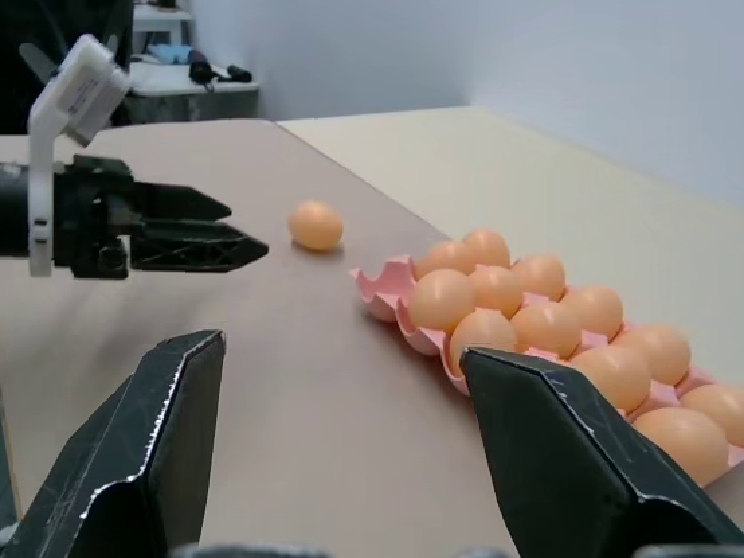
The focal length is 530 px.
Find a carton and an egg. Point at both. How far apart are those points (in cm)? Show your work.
Carton: pixel (374, 283), depth ≈ 38.8 cm
Egg: pixel (316, 225), depth ≈ 43.5 cm
Gap in the image plane ≈ 6.6 cm
Depth gap = 43.5 - 38.8 = 4.7 cm
Straight-line distance = √(gap in the image plane² + depth gap²) = √(6.6² + 4.7²) = 8.1 cm
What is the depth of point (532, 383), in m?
0.076
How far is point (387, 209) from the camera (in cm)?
54.0
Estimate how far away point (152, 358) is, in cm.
7.7
